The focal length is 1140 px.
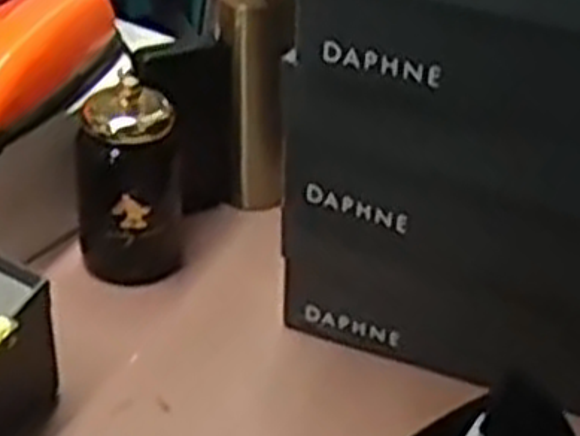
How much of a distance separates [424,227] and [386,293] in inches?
3.12

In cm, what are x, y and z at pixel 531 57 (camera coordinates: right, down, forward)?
(13.4, -8.9, 62.6)

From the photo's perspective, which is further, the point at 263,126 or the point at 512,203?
the point at 263,126

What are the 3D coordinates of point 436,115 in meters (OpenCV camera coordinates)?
(0.085, -0.059, 0.657)

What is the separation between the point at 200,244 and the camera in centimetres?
94.3

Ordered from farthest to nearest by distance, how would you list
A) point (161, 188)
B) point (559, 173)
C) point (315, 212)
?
point (161, 188)
point (315, 212)
point (559, 173)

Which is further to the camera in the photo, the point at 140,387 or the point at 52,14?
the point at 52,14

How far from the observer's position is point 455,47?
630 millimetres

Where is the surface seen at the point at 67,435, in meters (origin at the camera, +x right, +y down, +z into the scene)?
(-0.146, 0.142, 0.775)

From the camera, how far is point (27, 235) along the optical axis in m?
0.90

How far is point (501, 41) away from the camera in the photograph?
62.3 centimetres

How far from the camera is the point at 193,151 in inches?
38.73

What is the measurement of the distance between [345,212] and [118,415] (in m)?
0.20

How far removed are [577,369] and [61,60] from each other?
446 mm

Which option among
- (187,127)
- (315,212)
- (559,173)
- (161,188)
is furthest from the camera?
(187,127)

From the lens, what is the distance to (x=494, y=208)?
674mm

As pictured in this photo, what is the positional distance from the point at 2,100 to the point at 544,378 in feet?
1.39

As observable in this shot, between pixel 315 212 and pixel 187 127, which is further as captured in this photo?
pixel 187 127

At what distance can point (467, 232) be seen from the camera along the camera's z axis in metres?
0.70

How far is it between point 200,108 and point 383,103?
0.32 meters

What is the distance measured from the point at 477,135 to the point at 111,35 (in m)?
0.40

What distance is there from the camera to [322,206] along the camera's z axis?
0.75 meters

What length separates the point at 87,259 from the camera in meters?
0.89
